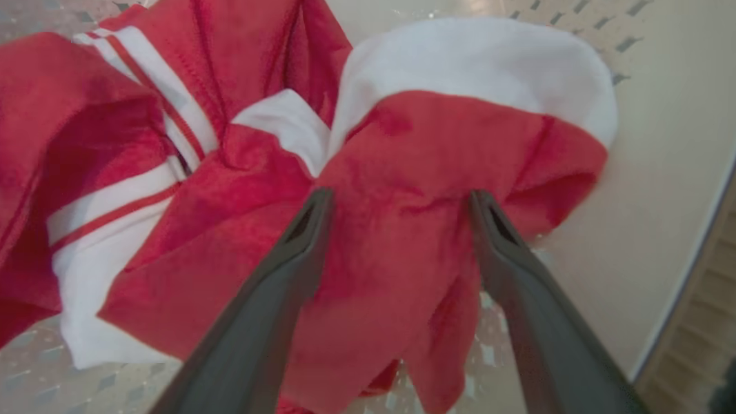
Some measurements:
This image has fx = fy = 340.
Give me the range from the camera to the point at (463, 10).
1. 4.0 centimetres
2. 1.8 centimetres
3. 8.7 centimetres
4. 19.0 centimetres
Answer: 4
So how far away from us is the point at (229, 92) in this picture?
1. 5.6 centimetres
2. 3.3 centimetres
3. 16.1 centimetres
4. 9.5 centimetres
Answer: 3
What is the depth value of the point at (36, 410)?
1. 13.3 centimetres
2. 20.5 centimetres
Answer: 1
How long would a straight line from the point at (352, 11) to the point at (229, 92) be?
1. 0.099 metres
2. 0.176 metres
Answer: 1
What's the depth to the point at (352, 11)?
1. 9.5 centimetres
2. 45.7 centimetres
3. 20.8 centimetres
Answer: 3
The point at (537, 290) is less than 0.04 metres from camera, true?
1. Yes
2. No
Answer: 2
